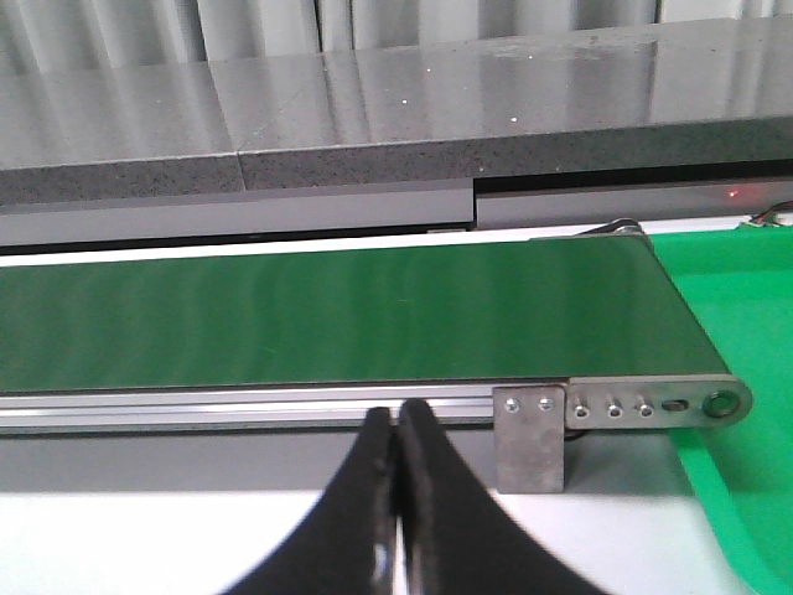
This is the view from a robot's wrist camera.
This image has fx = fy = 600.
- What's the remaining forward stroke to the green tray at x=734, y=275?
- Close to 33.6 centimetres.
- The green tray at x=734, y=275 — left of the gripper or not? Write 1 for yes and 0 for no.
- 0
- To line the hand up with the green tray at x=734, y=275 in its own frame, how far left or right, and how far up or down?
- Move the gripper 25.7 centimetres right and 8.6 centimetres down.
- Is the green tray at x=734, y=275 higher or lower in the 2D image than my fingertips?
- The green tray at x=734, y=275 is higher in the 2D image.
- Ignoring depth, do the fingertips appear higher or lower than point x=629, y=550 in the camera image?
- The fingertips are higher in the camera image.
